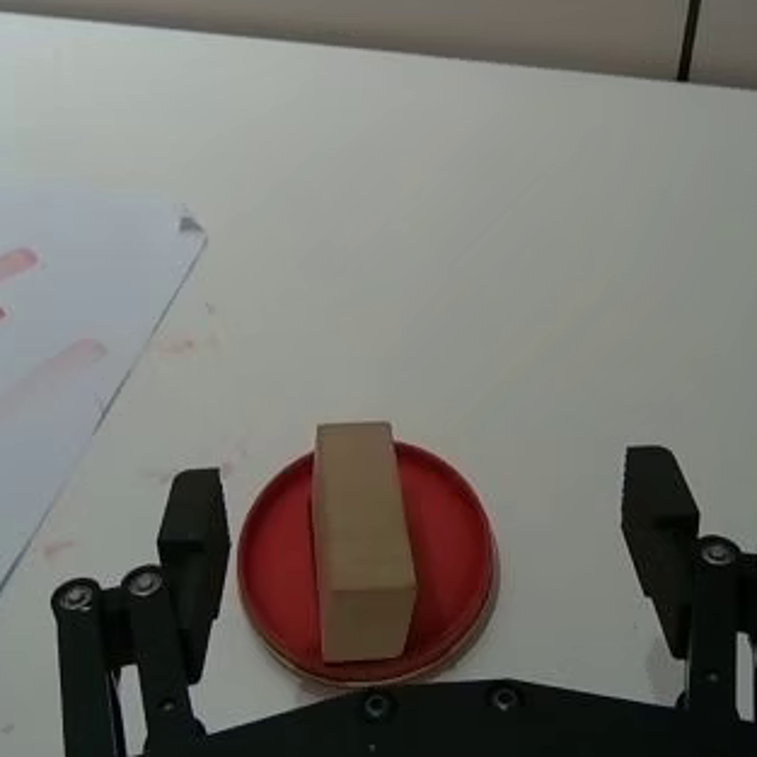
real length of the stamp (cm) ... 5.5
the stamp est. width (cm) ... 2.3
depth reading for the round red dish (cm) ... 24.3
